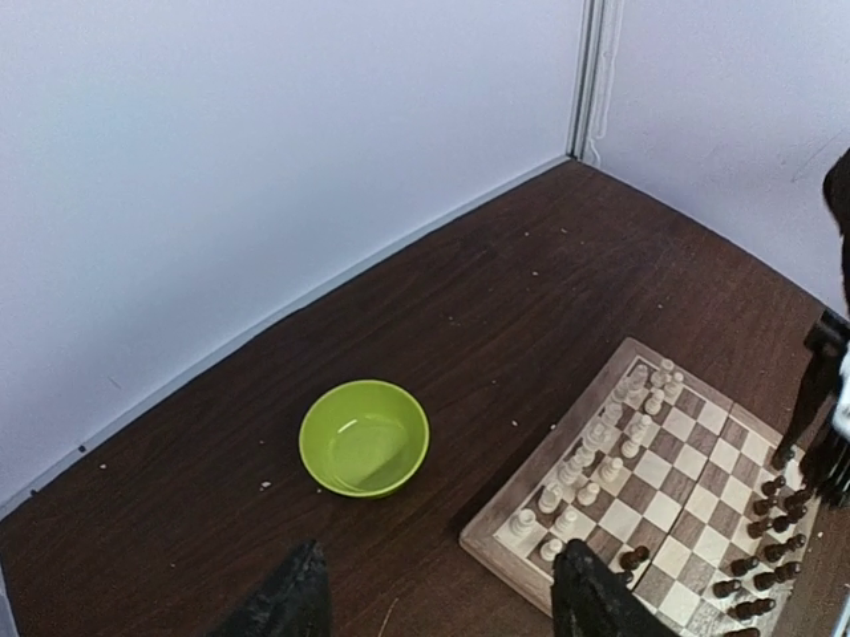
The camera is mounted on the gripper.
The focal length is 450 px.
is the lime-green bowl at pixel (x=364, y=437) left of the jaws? yes
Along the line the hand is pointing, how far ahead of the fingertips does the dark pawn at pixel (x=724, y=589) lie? approximately 0.105 m
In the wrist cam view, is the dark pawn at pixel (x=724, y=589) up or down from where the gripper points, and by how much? down: 0.227 m
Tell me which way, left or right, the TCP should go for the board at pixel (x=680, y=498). right
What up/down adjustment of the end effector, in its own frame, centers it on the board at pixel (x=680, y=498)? down: 0.192 m
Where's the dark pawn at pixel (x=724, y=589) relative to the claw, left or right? right
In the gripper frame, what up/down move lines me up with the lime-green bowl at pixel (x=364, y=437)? down: 0.174 m
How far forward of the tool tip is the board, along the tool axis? approximately 0.191 m
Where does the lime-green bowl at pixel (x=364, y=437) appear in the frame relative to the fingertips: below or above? above
